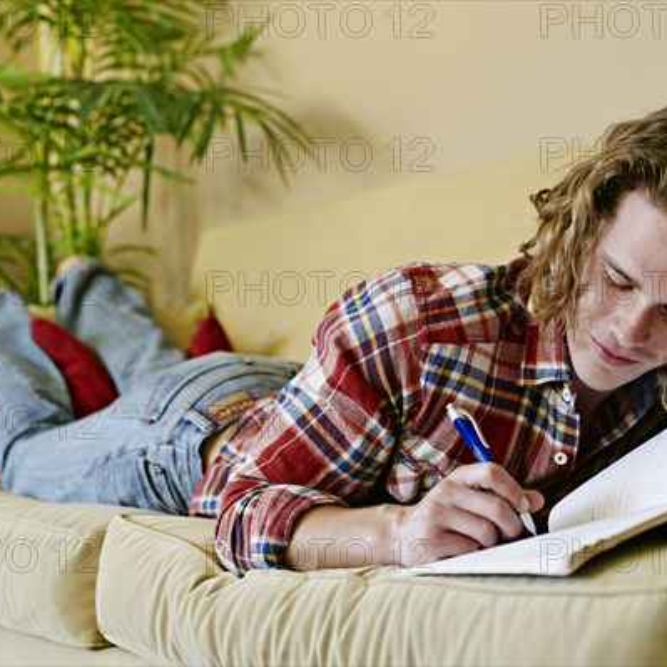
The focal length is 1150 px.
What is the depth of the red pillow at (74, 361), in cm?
187.9
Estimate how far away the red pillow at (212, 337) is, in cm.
195.4
